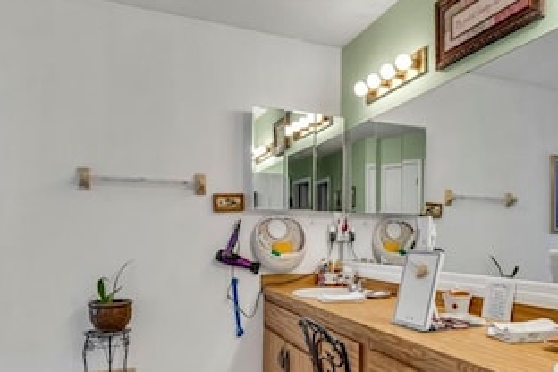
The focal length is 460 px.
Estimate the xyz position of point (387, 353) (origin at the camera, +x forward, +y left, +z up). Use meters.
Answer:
(1.53, -0.39, -0.60)

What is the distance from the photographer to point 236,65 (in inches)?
130

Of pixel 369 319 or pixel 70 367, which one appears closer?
pixel 369 319

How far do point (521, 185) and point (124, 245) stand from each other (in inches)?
90.0

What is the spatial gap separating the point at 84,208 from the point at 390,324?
2.03m

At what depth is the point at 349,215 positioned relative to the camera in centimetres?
321

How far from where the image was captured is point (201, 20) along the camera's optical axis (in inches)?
128

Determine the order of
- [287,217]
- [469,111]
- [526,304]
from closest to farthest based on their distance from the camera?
1. [526,304]
2. [469,111]
3. [287,217]

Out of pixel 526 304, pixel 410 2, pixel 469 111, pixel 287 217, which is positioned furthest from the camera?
pixel 287 217

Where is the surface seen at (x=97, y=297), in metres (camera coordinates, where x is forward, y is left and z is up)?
(2.85, 1.06, -0.69)

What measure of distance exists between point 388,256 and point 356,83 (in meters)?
1.26

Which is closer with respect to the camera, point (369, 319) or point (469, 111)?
point (369, 319)

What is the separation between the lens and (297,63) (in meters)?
3.44

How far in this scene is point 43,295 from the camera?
2.78 metres

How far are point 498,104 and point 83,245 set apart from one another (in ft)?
7.93

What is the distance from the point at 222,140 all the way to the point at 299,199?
25.4 inches

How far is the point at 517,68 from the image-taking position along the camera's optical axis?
1.88 metres

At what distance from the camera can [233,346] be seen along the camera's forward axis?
3.05 meters

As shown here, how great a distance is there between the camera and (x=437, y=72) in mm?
2455

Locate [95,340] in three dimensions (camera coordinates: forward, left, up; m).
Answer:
(2.79, 1.06, -0.93)

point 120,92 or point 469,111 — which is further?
point 120,92

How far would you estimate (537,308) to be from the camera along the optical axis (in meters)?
1.55

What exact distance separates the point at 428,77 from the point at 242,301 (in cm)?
184
